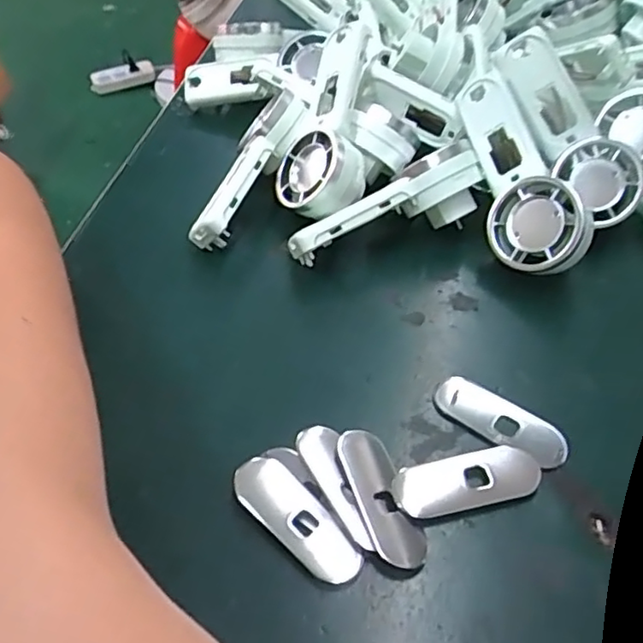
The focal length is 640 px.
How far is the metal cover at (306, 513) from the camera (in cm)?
20.8
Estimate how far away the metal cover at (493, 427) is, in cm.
23.4
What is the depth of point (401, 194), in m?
0.271
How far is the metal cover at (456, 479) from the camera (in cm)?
21.8
